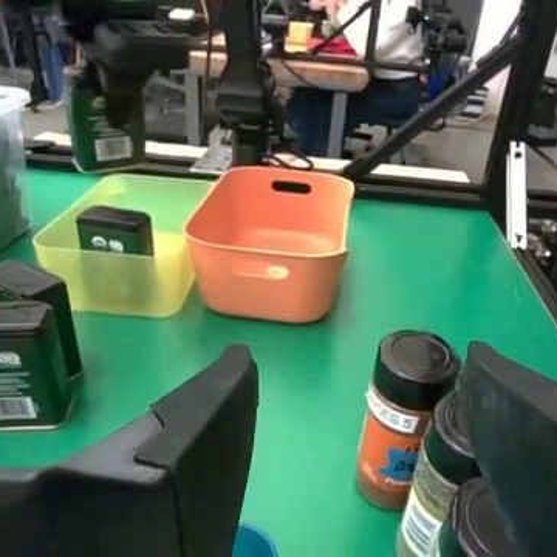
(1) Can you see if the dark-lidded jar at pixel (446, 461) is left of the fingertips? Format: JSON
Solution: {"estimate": false}
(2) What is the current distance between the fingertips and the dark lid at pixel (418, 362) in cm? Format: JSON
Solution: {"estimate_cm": 16.3}
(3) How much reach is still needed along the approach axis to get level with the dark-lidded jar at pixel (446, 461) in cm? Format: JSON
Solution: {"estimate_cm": 8.5}
